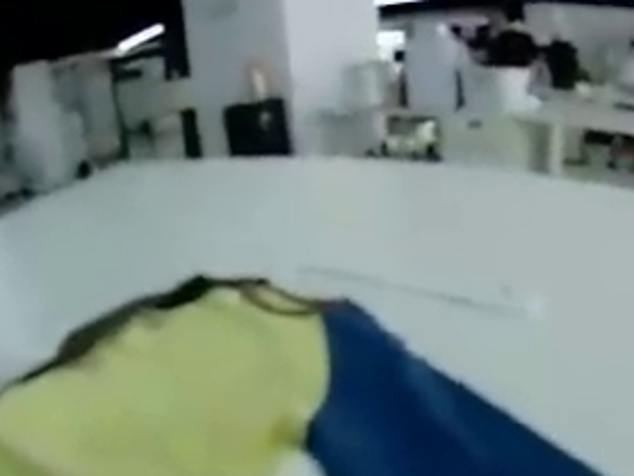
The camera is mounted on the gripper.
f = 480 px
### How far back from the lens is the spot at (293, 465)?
29.8 centimetres from the camera.

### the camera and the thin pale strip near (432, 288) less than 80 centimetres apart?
Yes

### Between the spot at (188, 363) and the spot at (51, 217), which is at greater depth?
Farther: the spot at (51, 217)

